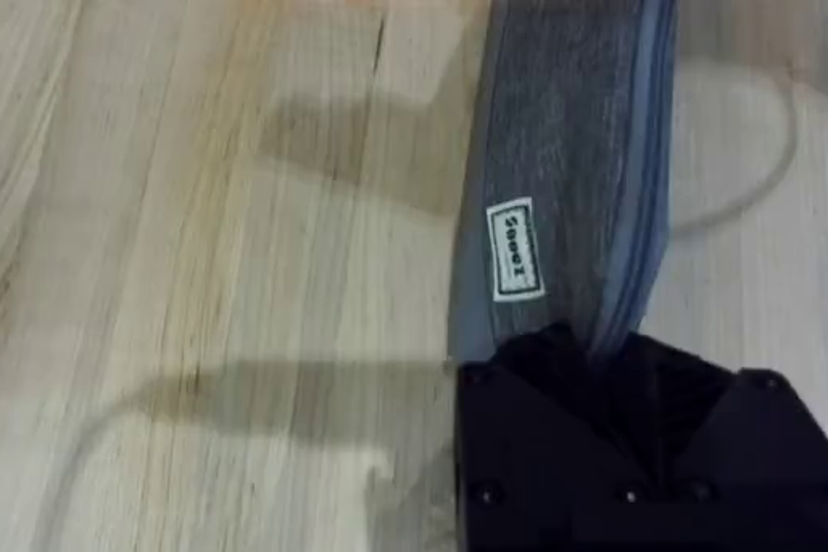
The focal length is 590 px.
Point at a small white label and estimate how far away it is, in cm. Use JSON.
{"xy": [514, 250], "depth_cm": 21.3}
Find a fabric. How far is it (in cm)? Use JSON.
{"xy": [567, 242], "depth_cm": 19.8}
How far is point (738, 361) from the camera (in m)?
0.265
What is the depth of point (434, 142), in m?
0.273
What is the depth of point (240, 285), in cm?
25.0
